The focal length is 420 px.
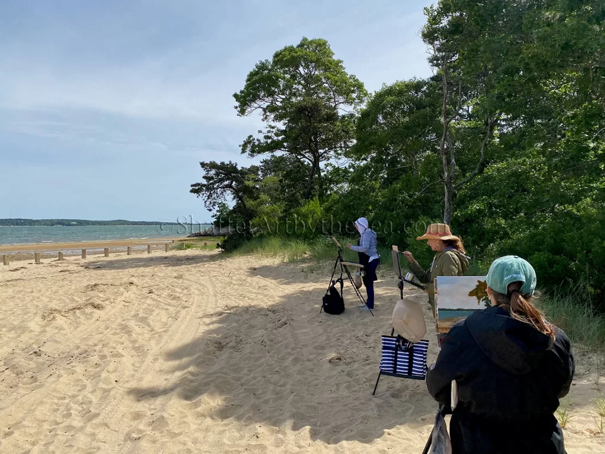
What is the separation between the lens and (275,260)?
15.0 meters

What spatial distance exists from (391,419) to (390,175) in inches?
548

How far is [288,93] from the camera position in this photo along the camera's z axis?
2200 cm

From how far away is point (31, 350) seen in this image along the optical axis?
636cm

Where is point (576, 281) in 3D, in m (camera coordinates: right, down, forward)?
(4.39, 0.88, 6.66)

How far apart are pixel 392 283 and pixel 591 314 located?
4.45 m

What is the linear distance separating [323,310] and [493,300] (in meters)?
6.17

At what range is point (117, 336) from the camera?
22.4 feet

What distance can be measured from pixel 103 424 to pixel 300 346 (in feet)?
9.16

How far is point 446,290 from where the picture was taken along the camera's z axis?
3.48m

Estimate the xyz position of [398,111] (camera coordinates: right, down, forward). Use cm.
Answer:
(342, -412, 1483)

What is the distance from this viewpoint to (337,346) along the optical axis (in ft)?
19.6

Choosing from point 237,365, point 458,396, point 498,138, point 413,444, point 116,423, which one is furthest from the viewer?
point 498,138

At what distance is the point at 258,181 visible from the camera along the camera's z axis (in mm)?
22328

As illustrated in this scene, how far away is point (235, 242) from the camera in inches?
802

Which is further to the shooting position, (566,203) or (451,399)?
(566,203)

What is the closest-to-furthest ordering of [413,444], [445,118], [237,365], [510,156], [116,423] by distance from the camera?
[413,444] < [116,423] < [237,365] < [445,118] < [510,156]

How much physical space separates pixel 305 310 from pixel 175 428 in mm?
4277

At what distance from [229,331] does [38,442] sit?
3320 mm

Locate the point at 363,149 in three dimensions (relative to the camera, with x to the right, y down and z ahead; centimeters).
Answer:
(235, -301, 1612)

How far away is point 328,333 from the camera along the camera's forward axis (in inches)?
259

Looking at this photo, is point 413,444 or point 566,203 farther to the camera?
point 566,203

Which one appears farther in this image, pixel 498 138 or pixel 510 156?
pixel 498 138
